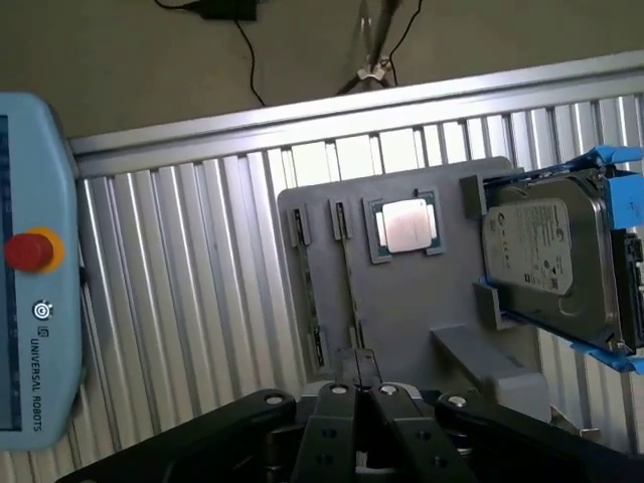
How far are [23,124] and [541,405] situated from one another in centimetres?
40.9

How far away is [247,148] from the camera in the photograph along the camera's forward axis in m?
0.354

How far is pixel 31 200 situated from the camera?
310 mm

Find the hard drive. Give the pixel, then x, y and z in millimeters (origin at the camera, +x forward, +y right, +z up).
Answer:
(548, 266), at (251, 145, -13)

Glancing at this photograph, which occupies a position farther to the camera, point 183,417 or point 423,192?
point 183,417

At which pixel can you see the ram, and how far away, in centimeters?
[349, 277], 34.5 centimeters

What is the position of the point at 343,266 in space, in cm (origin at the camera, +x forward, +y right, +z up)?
(35.2, 2.0, -1.8)

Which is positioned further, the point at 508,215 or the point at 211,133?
the point at 211,133

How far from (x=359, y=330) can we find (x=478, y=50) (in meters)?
1.136

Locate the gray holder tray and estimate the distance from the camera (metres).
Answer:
(403,313), 0.353 metres

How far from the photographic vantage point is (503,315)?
0.325 m

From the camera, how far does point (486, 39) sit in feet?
3.818

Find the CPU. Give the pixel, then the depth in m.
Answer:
(408,224), 0.336 m

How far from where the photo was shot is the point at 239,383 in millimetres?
364

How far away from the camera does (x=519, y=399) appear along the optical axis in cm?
21.6

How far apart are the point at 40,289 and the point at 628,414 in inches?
20.91

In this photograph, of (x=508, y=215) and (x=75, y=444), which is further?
(x=75, y=444)

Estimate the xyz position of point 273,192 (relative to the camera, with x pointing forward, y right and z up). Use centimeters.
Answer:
(35.7, -4.3, 4.8)

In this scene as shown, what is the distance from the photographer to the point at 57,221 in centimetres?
31.2

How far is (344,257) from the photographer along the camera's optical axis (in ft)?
1.152
